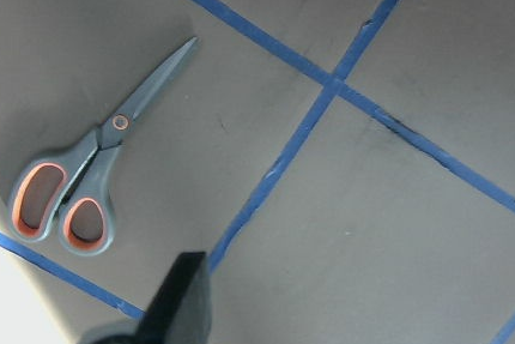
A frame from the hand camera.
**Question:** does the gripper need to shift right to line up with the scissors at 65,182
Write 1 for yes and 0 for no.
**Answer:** 0

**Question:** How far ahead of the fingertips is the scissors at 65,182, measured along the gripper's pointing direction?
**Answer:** 22.8 centimetres.

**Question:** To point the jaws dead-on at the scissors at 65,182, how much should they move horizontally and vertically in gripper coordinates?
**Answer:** Left: 21.0 centimetres / down: 5.4 centimetres.

